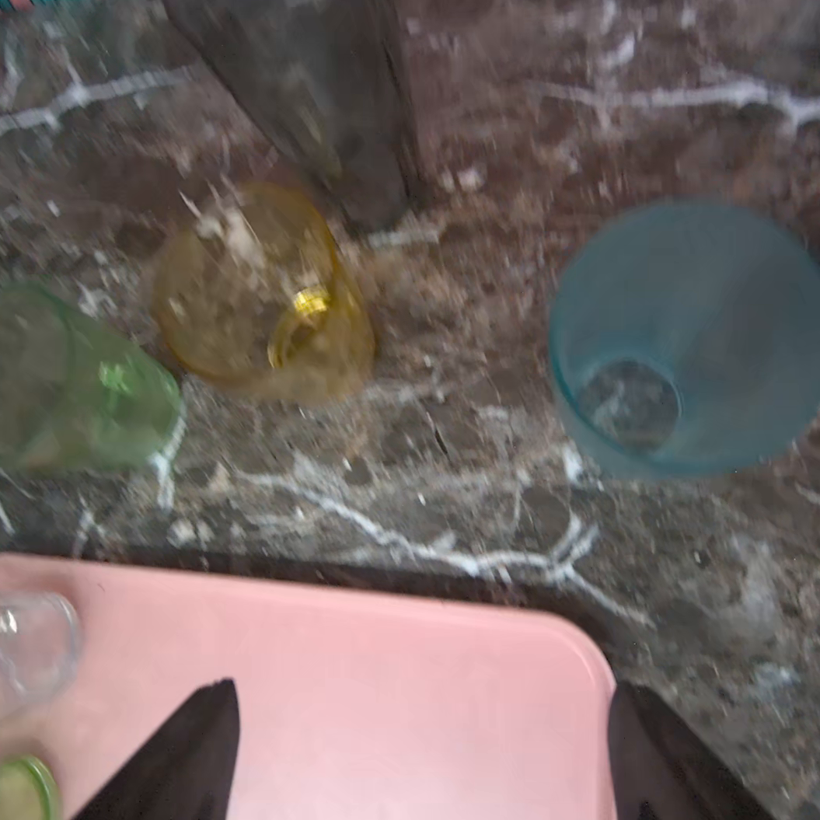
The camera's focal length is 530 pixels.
<question>Looking at this wrist-camera photo, should the end effector go up or down to be pointed right at the salmon-pink tray at (x=422, y=743)?</question>
<answer>down</answer>
<question>What lateral correction lines the TCP up with the salmon-pink tray at (x=422, y=743), in m? Number only. Positive means right.</question>
<answer>0.004</answer>
